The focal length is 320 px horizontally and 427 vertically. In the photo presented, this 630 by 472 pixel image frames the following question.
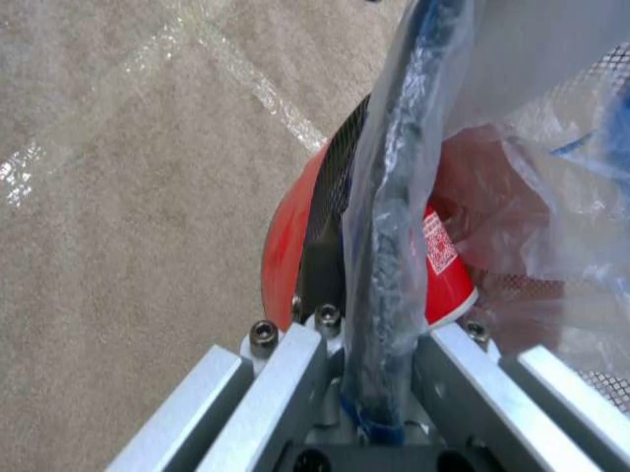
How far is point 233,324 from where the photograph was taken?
0.419 m

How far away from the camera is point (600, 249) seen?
0.581ft

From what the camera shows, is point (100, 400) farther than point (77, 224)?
No

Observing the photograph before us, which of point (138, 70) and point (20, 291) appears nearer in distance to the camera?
point (20, 291)

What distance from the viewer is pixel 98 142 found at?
1.393 ft

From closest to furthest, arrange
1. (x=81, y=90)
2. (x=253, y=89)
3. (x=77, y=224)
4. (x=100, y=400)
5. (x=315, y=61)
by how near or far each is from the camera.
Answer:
(x=100, y=400) → (x=77, y=224) → (x=81, y=90) → (x=253, y=89) → (x=315, y=61)

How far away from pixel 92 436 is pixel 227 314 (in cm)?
16.7

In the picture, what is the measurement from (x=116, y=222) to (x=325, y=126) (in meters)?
0.346

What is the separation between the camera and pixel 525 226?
200 millimetres

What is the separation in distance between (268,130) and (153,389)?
326mm

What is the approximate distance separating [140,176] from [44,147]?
110 mm

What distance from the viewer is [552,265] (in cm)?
19.4

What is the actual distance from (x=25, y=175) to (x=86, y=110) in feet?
0.311

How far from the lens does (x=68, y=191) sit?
1.296 feet

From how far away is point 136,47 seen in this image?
486mm

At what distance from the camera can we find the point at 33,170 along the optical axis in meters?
0.388

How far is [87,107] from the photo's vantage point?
1.424 ft

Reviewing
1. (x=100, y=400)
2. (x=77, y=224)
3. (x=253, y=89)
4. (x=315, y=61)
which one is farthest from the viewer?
(x=315, y=61)

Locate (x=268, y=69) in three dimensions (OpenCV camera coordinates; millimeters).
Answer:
(-79, -218, 567)

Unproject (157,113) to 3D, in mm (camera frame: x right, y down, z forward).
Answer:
(-227, -133, 468)

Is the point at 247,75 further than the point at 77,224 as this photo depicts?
Yes

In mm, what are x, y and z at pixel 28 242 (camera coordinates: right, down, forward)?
(-324, 7, 365)

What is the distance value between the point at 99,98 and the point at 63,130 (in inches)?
2.25
